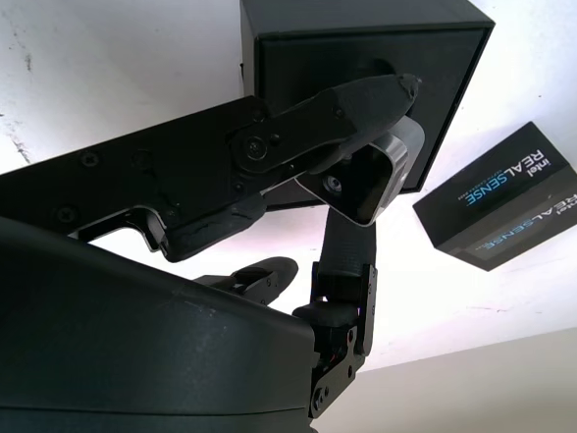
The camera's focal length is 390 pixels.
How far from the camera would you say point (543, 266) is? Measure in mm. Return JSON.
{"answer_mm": 457}

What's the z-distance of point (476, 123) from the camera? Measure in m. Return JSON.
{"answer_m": 0.233}

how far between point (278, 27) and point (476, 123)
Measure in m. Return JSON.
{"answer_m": 0.157}

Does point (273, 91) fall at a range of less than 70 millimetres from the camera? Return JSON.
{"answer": false}

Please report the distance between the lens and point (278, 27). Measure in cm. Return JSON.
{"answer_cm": 12.8}

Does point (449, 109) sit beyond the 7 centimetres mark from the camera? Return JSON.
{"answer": true}

